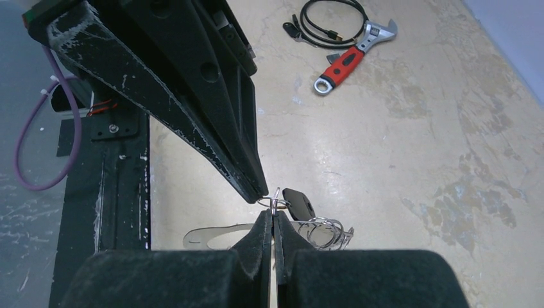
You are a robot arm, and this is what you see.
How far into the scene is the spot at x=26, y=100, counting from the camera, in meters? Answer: Approximately 0.447 m.
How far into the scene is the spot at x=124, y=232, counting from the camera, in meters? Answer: Approximately 0.370 m.
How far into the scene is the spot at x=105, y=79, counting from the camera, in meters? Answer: Approximately 0.113 m.
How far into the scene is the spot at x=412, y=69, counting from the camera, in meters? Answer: Approximately 0.540 m.
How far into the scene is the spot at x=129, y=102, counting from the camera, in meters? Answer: Approximately 0.451 m.
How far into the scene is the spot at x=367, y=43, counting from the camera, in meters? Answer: Approximately 0.547 m.
